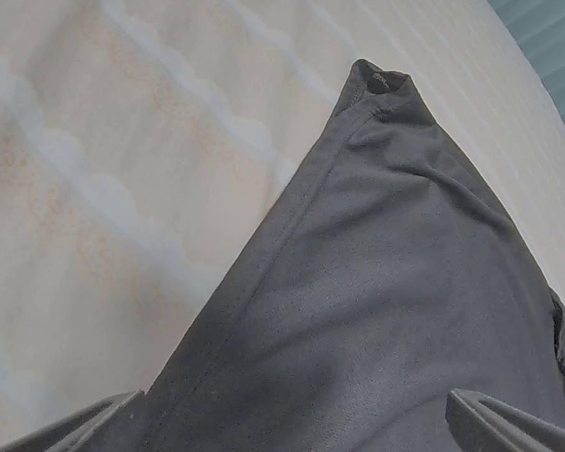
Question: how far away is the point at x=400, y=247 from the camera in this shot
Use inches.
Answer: About 8.1 in

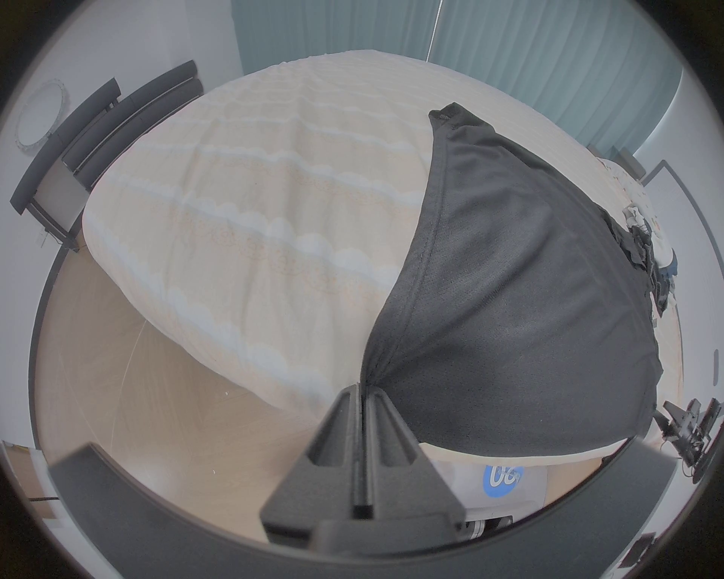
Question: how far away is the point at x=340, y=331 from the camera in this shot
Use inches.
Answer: About 4.2 in

